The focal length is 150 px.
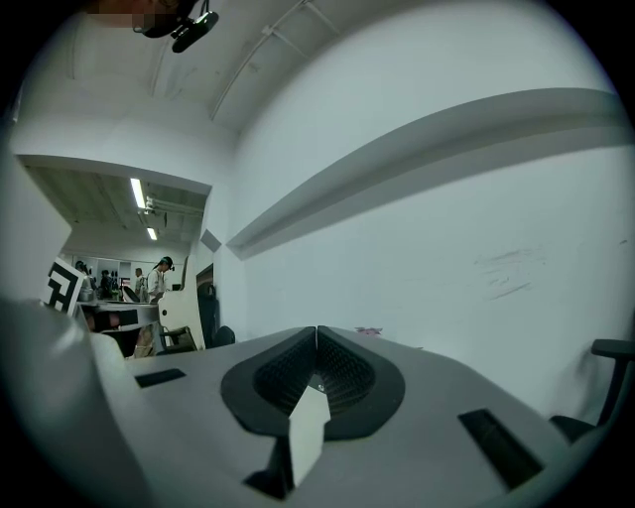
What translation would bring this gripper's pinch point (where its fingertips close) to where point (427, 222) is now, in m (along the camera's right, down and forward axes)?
(0.375, -0.156, 0.314)

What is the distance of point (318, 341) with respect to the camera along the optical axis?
0.099 metres

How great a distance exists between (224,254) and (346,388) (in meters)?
1.523

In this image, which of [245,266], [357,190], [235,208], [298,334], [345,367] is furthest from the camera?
[245,266]

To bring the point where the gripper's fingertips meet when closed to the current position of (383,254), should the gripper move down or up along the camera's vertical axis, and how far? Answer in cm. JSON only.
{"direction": "up", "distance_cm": 5.2}

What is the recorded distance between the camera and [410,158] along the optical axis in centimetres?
45.5

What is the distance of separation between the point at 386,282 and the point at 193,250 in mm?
5498

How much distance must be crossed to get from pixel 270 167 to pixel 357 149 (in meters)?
0.609

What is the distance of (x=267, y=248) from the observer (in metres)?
1.065

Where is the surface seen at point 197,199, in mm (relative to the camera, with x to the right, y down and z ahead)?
(-2935, -1358, 3063)

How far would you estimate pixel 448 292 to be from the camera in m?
0.359

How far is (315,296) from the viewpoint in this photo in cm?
71.8

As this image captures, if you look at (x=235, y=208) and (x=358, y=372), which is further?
(x=235, y=208)

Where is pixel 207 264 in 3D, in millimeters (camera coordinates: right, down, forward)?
(-1820, 175, 2219)

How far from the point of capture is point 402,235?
1.558 ft

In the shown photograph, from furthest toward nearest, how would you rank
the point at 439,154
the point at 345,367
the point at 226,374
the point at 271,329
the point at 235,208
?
the point at 235,208, the point at 271,329, the point at 439,154, the point at 345,367, the point at 226,374

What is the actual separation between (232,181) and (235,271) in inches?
38.95

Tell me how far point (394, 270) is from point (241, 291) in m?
1.319

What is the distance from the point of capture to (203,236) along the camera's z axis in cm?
137.1

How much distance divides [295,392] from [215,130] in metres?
2.579

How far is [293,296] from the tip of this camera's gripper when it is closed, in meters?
0.753

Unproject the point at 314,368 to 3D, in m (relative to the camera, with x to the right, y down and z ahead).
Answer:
(-0.001, 0.087, 0.097)

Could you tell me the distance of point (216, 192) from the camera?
1347mm

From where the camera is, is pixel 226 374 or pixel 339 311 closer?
pixel 226 374

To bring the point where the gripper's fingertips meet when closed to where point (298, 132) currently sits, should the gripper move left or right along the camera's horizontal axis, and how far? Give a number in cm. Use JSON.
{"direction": "left", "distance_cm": 8.6}

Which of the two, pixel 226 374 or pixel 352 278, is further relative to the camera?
pixel 352 278

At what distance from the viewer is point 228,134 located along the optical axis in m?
1.583
